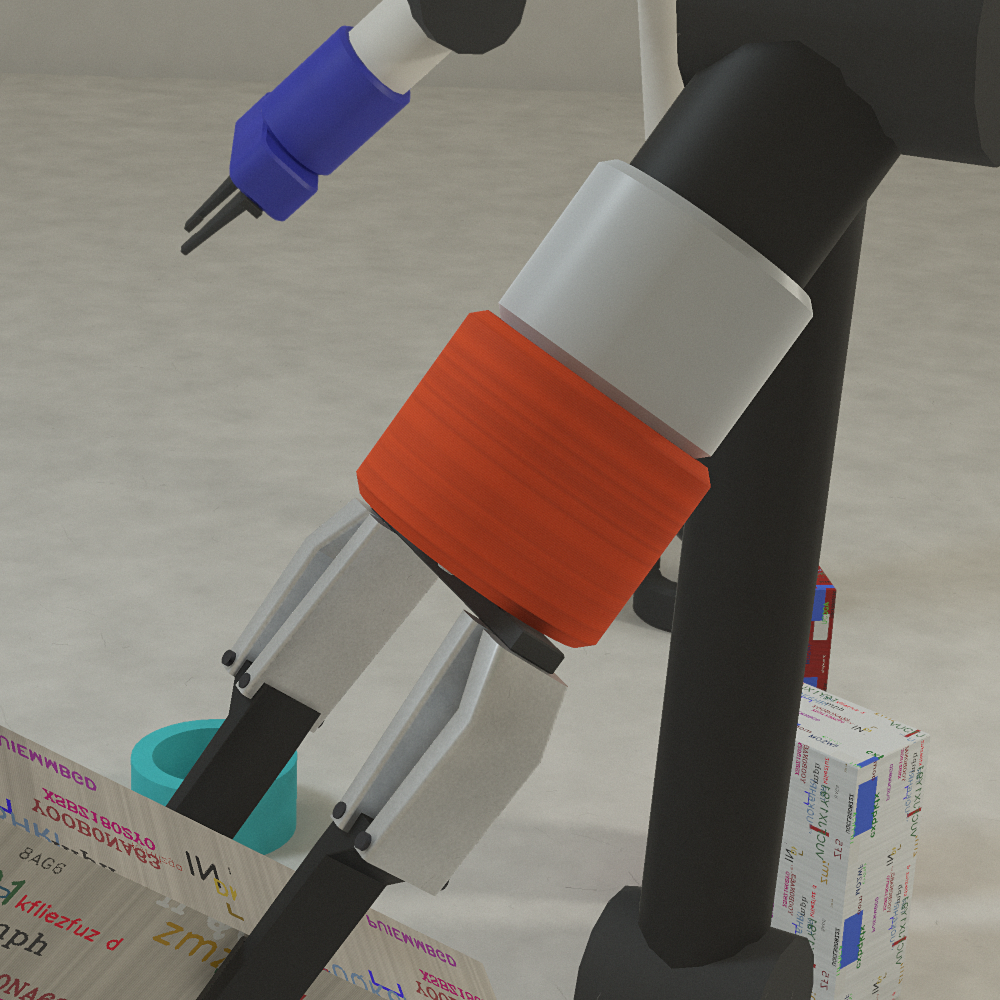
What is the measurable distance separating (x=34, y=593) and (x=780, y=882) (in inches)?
29.50

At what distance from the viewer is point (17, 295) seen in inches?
101.63

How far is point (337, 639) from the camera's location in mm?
625

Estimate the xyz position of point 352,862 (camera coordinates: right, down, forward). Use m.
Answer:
(-0.036, 0.089, 0.565)

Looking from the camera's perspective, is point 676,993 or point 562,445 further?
point 676,993

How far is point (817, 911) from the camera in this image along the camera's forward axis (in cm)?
121.7

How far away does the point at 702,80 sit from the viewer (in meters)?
0.575

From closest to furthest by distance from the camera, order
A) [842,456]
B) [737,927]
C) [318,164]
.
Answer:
[737,927] → [318,164] → [842,456]

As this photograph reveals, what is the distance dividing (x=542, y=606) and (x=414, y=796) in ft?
0.186

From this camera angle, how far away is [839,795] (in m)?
1.189

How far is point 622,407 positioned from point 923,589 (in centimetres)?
133.1

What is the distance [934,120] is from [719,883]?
439 mm

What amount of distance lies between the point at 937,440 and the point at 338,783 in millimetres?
936

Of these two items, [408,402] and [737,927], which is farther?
[737,927]

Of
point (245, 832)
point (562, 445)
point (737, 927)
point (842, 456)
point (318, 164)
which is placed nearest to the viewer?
point (562, 445)

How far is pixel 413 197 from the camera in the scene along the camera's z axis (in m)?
3.146

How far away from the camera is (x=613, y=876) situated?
1.387 metres

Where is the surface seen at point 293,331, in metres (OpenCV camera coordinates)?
(-0.224, -0.183, 2.490)

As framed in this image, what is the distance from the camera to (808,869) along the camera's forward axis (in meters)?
1.215

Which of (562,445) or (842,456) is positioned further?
(842,456)

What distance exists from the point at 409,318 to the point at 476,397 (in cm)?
200.6

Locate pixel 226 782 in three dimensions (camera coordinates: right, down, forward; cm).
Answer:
(-7.5, 7.7, 62.8)

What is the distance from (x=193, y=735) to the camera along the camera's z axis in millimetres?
1445
